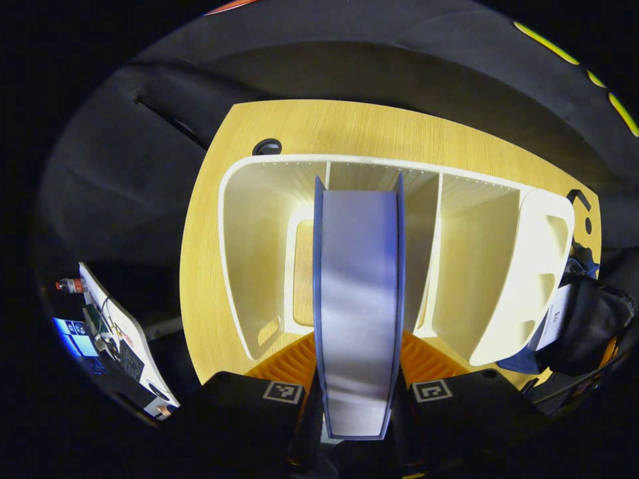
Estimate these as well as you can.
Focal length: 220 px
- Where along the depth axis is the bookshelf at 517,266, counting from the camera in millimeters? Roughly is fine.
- Depth: 116 mm.
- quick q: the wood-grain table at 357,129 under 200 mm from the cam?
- No.
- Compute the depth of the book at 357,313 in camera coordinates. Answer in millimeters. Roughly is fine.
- Roughly 97 mm.
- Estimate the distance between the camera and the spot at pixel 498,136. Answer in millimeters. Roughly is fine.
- Depth: 258 mm.
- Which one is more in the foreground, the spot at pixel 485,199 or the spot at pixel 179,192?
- Going with the spot at pixel 485,199.
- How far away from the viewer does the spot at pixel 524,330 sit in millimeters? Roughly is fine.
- The depth is 127 mm.
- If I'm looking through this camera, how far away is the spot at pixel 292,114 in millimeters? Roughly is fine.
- It's 330 mm away.
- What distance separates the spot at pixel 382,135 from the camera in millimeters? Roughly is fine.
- About 303 mm from the camera.
